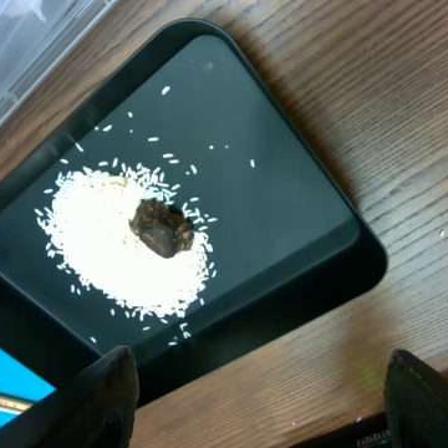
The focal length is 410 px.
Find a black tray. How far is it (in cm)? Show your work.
Location: (308, 263)
Edges: (50, 136), (251, 349)
Apparent size = sqrt((251 - 50)^2 + (349 - 136)^2) = 293 px
Physical size: about 19.8 cm
Distance from the camera = focal length * physical size / apparent size = 410 * 19.8 / 293 = 27.7 cm
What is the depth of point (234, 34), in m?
0.221
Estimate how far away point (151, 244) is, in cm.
26.1
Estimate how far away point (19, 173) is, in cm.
26.8
